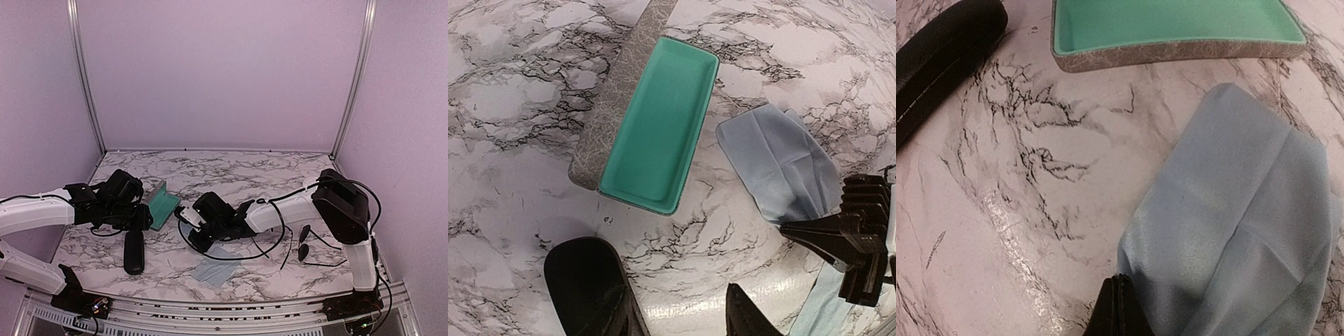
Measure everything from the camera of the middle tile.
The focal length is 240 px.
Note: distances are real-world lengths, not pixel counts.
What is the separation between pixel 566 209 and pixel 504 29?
224 mm

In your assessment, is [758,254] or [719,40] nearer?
[758,254]

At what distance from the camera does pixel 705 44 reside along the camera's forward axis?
0.758 feet

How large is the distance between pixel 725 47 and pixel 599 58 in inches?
5.37

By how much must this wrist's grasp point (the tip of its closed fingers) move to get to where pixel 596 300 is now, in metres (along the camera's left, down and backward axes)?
(0.057, 0.037, -0.051)

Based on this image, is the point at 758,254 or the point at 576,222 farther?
the point at 758,254

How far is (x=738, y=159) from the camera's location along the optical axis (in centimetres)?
21.5

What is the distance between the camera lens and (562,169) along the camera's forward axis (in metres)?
0.184

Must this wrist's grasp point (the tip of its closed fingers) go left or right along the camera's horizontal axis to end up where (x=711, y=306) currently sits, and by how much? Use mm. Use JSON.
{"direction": "right", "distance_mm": 31}

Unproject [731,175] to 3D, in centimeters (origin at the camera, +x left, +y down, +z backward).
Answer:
(-5.1, 0.2, -21.2)

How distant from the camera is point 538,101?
0.614ft

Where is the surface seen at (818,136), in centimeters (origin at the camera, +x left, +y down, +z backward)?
(-16.8, -4.3, -24.2)

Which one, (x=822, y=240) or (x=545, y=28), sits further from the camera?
(x=545, y=28)

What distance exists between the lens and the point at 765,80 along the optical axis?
23.9cm

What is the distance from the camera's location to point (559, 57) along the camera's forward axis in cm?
19.7

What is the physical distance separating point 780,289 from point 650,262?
0.443ft

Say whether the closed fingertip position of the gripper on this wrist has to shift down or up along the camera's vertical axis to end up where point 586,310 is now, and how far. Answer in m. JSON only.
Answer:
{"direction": "down", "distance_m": 0.045}

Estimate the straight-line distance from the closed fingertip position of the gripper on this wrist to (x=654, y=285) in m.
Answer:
0.102

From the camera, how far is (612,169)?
0.189 meters

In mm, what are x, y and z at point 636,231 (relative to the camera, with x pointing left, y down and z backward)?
(33, 48, -188)

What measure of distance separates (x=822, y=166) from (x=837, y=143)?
46 mm

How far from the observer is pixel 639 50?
4.82 inches

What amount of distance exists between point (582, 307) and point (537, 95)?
0.609ft

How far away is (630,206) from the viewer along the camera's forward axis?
190 mm

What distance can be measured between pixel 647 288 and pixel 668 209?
7.2 centimetres

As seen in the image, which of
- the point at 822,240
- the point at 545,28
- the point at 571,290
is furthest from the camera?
the point at 545,28

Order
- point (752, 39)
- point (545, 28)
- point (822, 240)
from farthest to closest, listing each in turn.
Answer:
point (752, 39)
point (545, 28)
point (822, 240)
